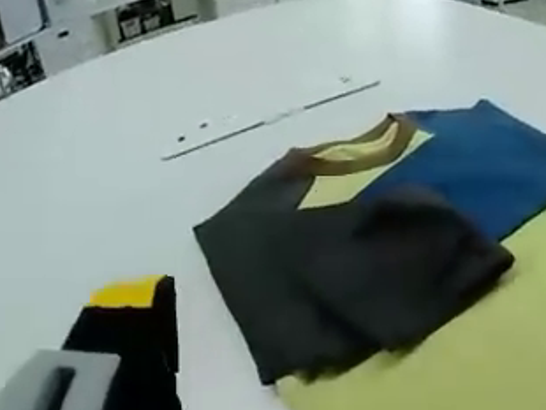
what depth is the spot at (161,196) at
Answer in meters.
Estimated at 0.357 meters.
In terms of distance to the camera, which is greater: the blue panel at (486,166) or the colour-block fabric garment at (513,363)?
Farther: the blue panel
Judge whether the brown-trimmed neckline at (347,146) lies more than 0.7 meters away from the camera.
no
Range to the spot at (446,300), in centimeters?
The camera is 20.6 centimeters from the spot at (446,300).
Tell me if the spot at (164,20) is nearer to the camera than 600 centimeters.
yes
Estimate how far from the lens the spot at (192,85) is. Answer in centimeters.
I'd say 55.4 centimeters.
